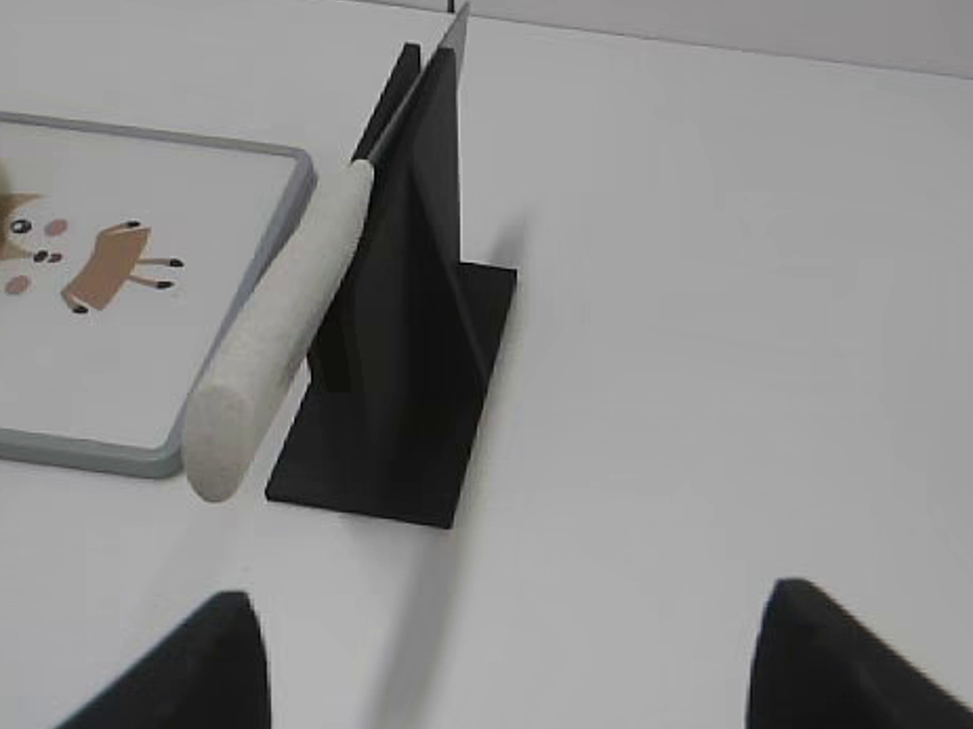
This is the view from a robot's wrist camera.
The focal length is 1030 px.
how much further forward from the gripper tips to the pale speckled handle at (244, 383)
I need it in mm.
148

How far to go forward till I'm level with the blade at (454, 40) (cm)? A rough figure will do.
38

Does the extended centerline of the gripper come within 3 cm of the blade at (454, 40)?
no

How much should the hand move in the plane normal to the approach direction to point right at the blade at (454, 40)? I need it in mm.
20 to the left, 51 up

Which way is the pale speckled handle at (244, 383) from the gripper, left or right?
left

